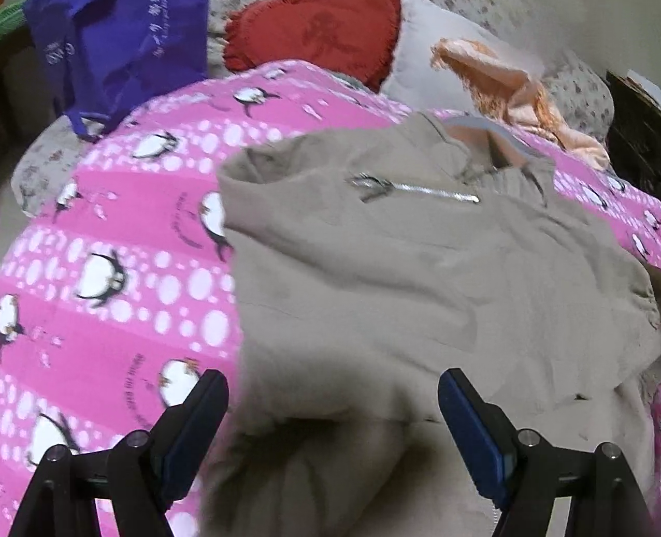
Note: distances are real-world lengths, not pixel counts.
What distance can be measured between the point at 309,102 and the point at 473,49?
488 millimetres

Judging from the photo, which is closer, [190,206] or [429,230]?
[429,230]

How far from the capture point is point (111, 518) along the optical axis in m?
0.118

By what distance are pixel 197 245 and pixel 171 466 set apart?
19.7 cm

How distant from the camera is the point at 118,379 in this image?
171 mm

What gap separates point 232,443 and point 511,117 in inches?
28.97

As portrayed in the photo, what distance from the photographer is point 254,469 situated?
146mm

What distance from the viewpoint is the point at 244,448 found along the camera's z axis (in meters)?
0.152

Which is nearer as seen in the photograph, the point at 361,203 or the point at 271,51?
the point at 361,203

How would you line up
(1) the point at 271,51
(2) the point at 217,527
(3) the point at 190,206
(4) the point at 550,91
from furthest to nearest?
(4) the point at 550,91
(1) the point at 271,51
(3) the point at 190,206
(2) the point at 217,527

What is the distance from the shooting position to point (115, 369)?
17.4 cm

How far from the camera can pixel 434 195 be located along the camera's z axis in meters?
0.231

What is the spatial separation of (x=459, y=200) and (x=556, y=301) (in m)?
0.124

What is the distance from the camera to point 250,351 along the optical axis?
0.590 ft

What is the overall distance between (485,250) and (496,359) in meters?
0.082

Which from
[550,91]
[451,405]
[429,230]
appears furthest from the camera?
[550,91]

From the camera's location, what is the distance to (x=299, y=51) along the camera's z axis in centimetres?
58.6

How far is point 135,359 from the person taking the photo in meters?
0.182

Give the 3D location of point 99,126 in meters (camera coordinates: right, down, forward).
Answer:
(-0.382, -0.243, 0.388)

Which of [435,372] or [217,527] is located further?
[435,372]

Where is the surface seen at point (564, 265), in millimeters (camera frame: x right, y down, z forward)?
(205, -6, 225)

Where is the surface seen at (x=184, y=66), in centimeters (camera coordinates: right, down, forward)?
(-25.3, -35.8, 43.4)

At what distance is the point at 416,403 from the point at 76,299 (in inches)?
10.12
